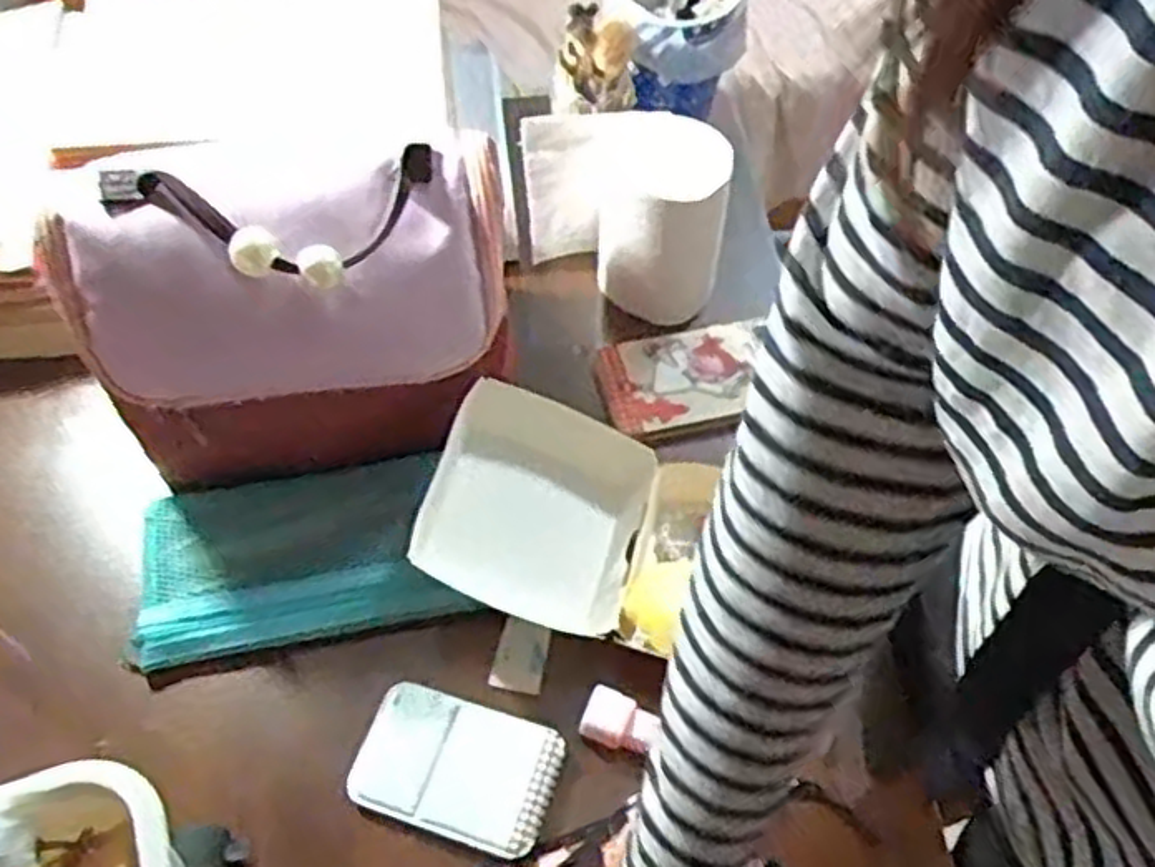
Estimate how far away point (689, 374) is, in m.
0.672
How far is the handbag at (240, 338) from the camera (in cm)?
56.9
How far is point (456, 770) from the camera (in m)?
0.537
